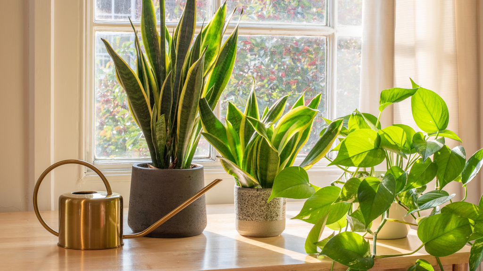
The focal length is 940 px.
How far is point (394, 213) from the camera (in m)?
1.823
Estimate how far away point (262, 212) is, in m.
1.811
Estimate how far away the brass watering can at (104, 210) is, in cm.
172.3
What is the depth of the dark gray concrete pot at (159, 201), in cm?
180.4
